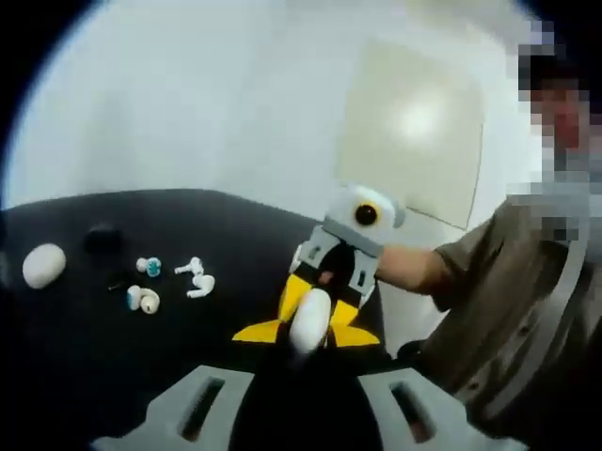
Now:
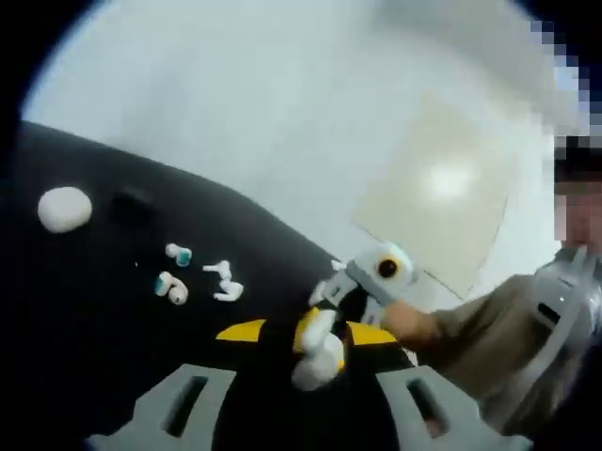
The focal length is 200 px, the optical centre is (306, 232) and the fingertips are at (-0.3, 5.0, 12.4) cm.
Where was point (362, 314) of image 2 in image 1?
[352, 271]
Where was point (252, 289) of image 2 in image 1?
[227, 277]
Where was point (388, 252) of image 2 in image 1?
[360, 197]
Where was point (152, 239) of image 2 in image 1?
[122, 260]
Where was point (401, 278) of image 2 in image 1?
[384, 222]
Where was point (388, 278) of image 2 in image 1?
[370, 225]
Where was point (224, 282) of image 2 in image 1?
[196, 278]
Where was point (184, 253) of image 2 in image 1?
[152, 262]
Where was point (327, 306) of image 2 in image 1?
[307, 272]
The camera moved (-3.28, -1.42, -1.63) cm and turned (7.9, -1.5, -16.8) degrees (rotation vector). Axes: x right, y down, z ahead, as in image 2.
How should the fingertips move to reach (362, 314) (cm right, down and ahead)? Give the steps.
Match in image 1: (352, 271)
Lens distortion: too large to triangulate
Depth ≈ 20.6 cm
Right of the camera ≈ 6.3 cm
Down from the camera ≈ 9.3 cm
From the fingertips = (right, down, depth) - fingertips = (6.3, 9.3, 20.6) - (-0.3, 5.0, 12.4) = (6.6, 4.3, 8.2) cm
Between the fingers? no
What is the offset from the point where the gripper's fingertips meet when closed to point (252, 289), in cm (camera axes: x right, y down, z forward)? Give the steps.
Match in image 1: (227, 277)
Lens distortion: too large to triangulate
Depth ≈ 20.9 cm
Right of the camera ≈ -6.0 cm
Down from the camera ≈ 6.4 cm
From the fingertips = (right, down, depth) - fingertips = (-6.0, 6.4, 20.9) - (-0.3, 5.0, 12.4) = (-5.7, 1.4, 8.5) cm
Between the fingers? no
